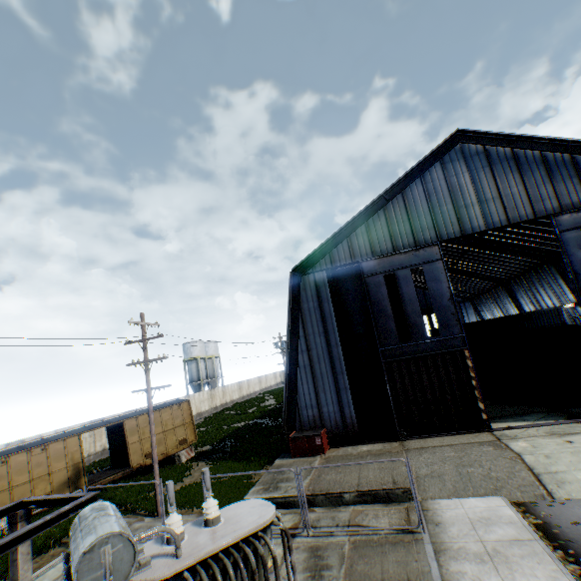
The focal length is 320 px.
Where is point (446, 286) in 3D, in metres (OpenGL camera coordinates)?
(8.88, 0.22, -18.43)

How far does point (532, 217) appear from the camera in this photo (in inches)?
712

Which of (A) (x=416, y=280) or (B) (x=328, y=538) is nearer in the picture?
(B) (x=328, y=538)

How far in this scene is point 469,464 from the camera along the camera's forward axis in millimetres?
13095

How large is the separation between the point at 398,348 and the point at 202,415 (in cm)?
3637

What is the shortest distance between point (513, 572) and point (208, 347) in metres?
62.3

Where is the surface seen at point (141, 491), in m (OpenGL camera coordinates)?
(-8.19, -11.04, -16.99)

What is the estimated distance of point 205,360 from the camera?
62.1m

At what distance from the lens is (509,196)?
60.9 feet

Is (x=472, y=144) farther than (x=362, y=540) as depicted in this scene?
Yes

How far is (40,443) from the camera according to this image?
17916 millimetres

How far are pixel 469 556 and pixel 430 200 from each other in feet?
56.4

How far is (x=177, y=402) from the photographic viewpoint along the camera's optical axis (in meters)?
24.6

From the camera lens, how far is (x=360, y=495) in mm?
12200

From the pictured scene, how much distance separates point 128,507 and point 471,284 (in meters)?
52.3

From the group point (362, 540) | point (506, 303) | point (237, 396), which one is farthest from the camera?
point (237, 396)

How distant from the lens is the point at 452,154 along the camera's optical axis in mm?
19747

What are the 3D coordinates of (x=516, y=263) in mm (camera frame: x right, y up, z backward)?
(25901, 3075, -37367)

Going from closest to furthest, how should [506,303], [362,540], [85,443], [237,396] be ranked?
1. [362,540]
2. [85,443]
3. [506,303]
4. [237,396]

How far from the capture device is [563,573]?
288 inches

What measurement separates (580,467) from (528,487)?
86.8 inches

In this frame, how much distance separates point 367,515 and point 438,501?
103 inches
